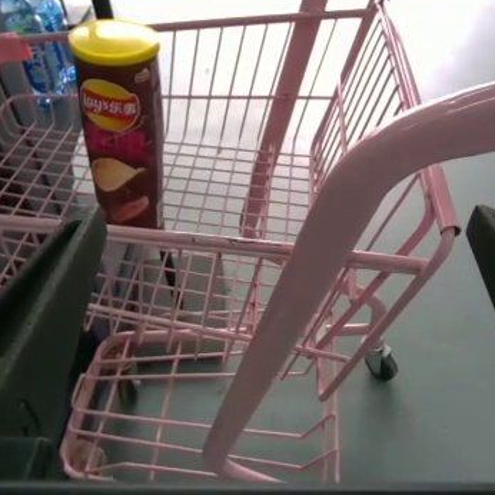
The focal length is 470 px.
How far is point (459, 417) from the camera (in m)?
0.921
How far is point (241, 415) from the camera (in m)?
0.396
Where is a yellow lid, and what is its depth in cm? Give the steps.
Pixel: (109, 42)
Edges: (70, 42), (159, 42)
Size in the image = 159 - 70 = 89 px
Real size ≈ 6.4 cm
Depth = focal length * real size / size in the image = 470 * 6.4 / 89 = 33.8 cm
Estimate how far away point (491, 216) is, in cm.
11.6
